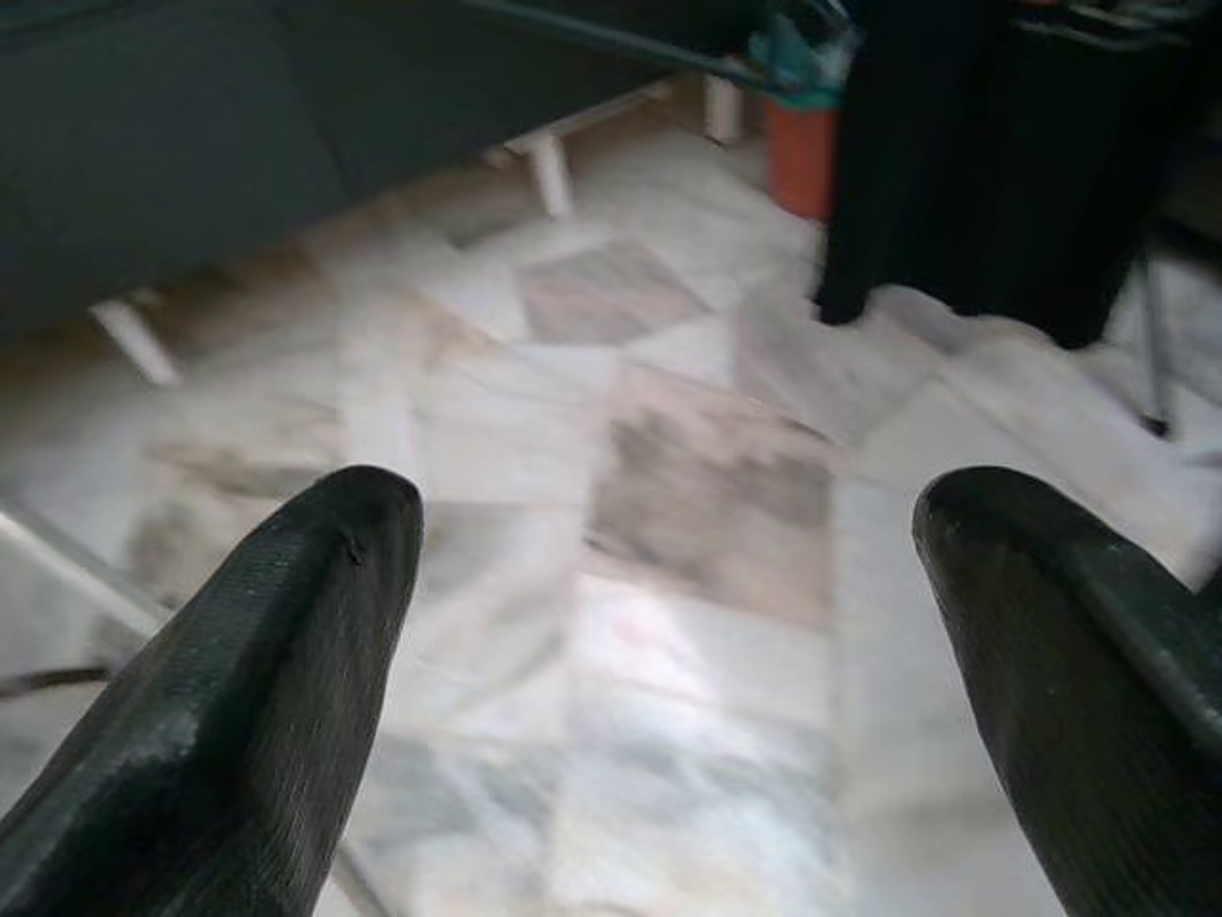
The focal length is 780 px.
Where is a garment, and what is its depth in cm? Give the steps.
Location: (965, 205)
Endpoints: (838, 144), (1161, 176)
Size in pixels = sqrt((1161 - 838)^2 + (176 - 144)^2) = 325 px
Physical size: about 32.6 cm
Distance = focal length * physical size / size in pixels = 780 * 32.6 / 325 = 78.2 cm
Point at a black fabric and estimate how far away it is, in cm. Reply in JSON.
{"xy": [1089, 654], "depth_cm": 6.7}
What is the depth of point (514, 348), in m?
1.178
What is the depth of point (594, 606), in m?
0.904
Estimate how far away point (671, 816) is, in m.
0.764
